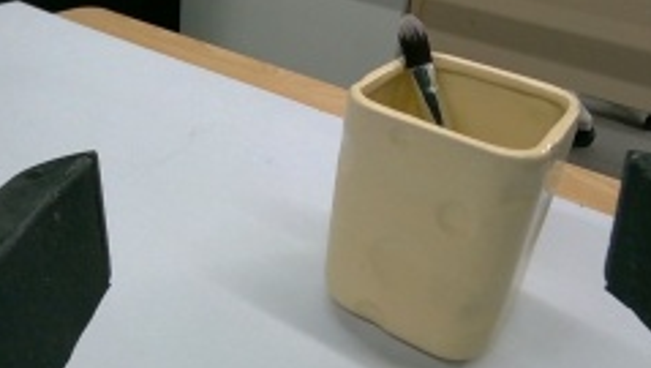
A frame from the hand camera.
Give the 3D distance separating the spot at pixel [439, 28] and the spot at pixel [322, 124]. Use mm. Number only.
1132
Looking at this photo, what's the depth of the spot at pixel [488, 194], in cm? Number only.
21.1
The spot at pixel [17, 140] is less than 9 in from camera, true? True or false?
false
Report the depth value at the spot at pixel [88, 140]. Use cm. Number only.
39.7
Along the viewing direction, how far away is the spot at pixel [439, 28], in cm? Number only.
148.6
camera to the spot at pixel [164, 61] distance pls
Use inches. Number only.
20.8
